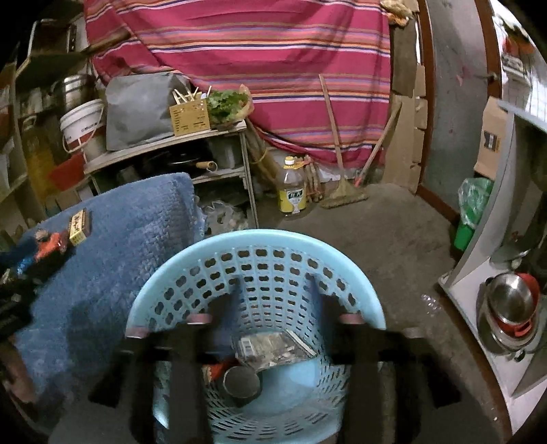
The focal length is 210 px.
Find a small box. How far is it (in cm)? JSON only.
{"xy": [188, 118], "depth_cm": 70.0}
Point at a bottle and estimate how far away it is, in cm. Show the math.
Pixel: (291, 182)
Edge pixels: (290, 156), (293, 216)
Apparent span = √((293 − 290)² + (216 − 156)²) = 60 px
Physical span ≈ 32.4 cm
Distance from the camera = focal length × physical span ÷ apparent span = 210 × 32.4 ÷ 60 = 113.4 cm
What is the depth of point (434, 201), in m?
1.13
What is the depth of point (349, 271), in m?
0.21
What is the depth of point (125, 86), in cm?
60.4
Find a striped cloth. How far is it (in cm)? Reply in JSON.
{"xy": [274, 46], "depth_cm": 83.9}
